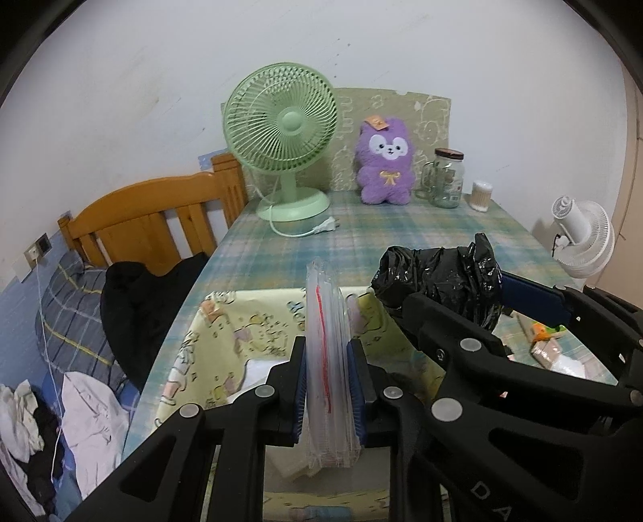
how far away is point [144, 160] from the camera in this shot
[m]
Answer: Depth: 0.537 m.
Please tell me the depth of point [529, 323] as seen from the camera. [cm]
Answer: The camera is 23.5 cm from point [529, 323].
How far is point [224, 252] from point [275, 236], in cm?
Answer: Approximately 10.2 cm.
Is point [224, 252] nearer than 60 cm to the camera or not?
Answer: yes
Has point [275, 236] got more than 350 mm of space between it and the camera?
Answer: yes
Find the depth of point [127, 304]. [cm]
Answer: Maybe 53.6 cm.
